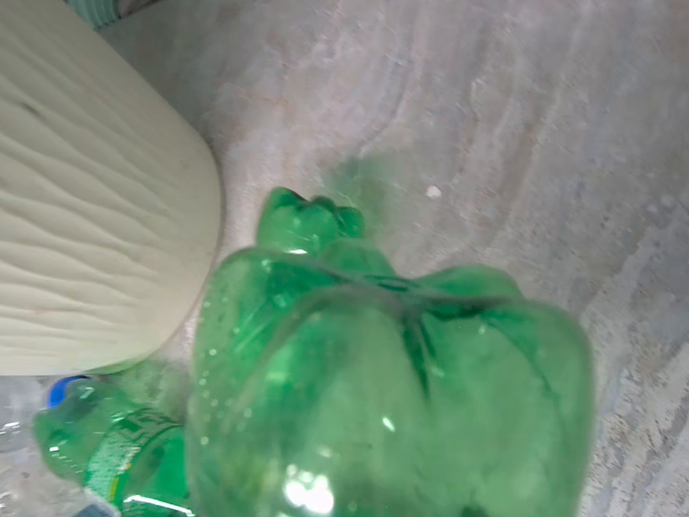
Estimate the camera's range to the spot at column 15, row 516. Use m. 0.340
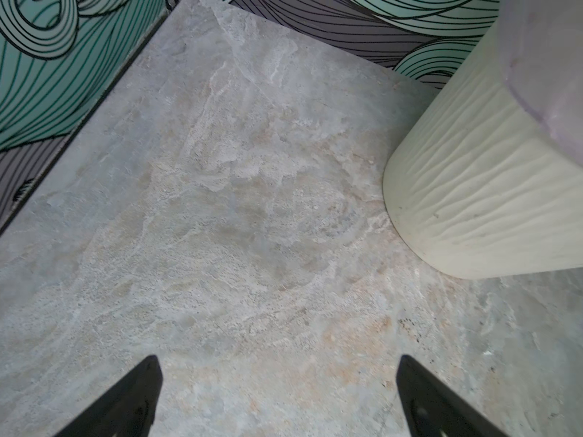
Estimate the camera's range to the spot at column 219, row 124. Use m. 0.355
